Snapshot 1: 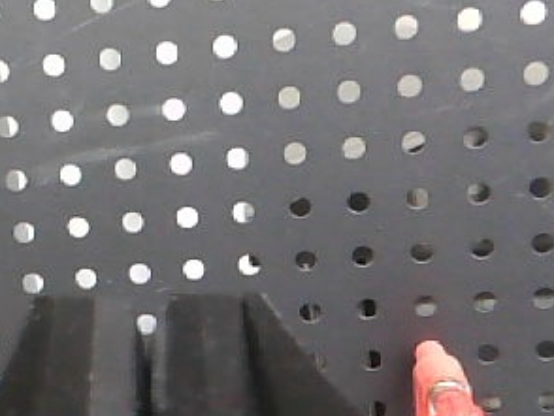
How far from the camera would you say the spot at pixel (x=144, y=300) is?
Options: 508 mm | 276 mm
276 mm
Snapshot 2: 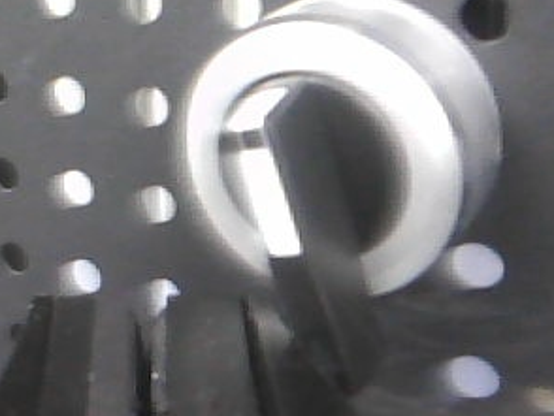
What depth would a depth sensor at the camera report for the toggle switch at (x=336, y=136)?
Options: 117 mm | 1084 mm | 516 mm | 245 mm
117 mm
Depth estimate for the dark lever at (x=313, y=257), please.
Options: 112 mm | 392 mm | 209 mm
112 mm
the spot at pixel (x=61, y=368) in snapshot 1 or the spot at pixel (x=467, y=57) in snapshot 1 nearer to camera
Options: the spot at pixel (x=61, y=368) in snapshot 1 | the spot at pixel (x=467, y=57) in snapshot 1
the spot at pixel (x=61, y=368) in snapshot 1
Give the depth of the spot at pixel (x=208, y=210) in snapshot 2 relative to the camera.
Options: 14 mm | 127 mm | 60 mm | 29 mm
127 mm
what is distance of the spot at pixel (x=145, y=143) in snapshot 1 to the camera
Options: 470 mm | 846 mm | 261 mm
261 mm
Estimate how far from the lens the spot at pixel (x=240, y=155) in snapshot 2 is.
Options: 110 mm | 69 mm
110 mm
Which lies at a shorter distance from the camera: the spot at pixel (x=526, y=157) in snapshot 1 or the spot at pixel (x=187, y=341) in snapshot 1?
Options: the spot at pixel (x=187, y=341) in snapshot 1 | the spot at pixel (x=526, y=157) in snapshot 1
the spot at pixel (x=187, y=341) in snapshot 1
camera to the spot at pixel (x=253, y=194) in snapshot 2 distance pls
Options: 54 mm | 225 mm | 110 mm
110 mm
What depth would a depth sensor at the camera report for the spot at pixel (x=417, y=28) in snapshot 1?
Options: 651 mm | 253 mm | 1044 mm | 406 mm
253 mm
